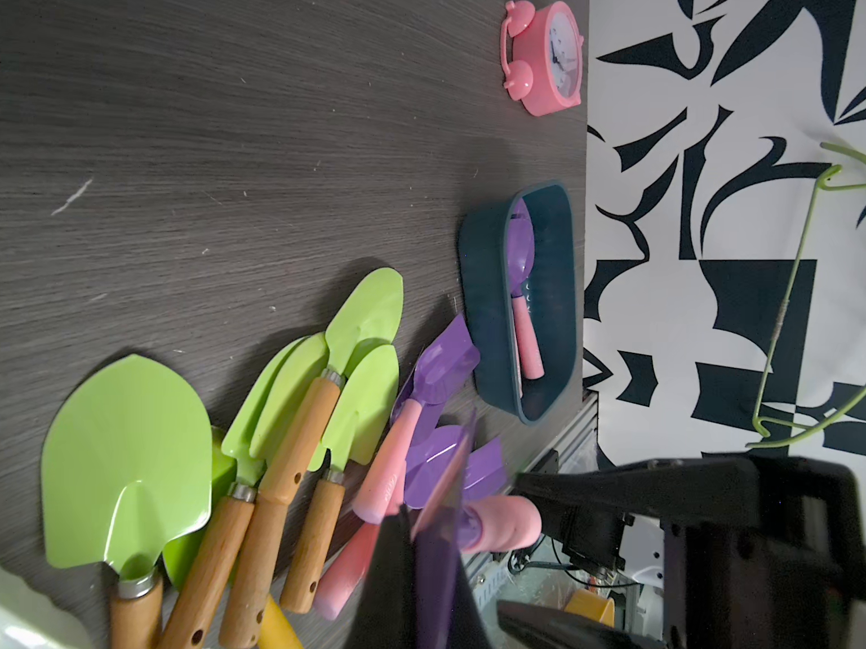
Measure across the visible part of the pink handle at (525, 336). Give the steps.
Real size: about 10.0 cm
Edge pixels: (518, 297), (534, 379)
Size in pixels = sqrt((534 - 518)^2 + (379 - 297)^2) = 84 px
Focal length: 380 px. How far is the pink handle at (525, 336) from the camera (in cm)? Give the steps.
Distance from the camera = focal length * real size / size in pixels = 380 * 10.0 / 84 = 45.2 cm
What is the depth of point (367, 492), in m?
0.285
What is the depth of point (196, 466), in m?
0.211
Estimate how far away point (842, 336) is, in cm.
53.6
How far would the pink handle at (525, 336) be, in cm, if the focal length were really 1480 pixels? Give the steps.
Distance from the camera = focal length * real size / size in pixels = 1480 * 10.0 / 84 = 176.2 cm
